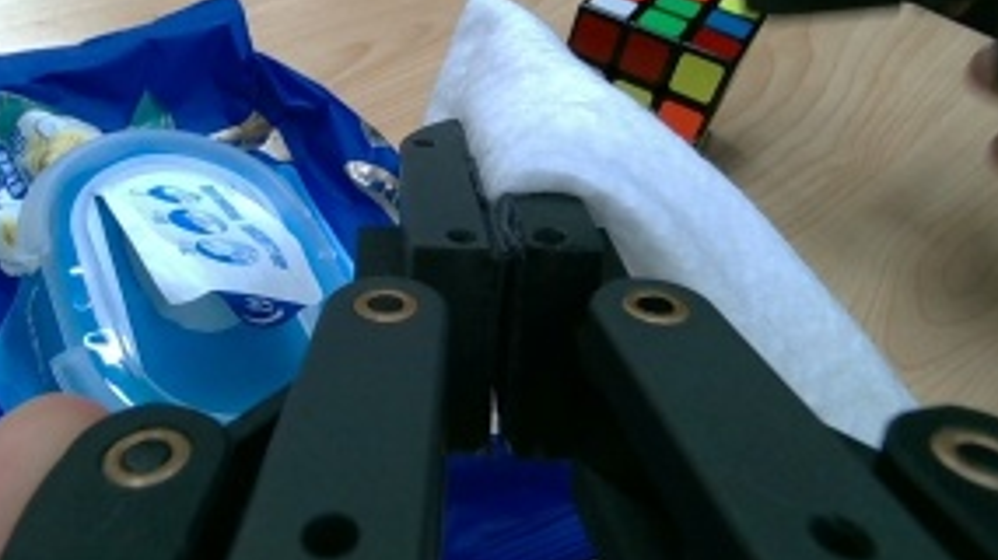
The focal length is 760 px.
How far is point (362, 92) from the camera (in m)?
0.302
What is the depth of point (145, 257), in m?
0.169
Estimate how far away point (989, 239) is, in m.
0.286
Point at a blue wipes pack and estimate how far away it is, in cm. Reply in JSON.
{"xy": [141, 183], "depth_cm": 19.8}
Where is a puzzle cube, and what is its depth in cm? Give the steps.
Position in the image: (660, 29)
Edges: (581, 3), (729, 77)
Size in pixels = √((729 − 581)² + (77 − 3)²) = 165 px
Physical size ≈ 5.5 cm
Depth = focal length × physical size / size in pixels = 760 × 5.5 / 165 = 25.3 cm
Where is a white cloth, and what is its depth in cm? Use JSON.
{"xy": [562, 134], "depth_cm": 9.9}
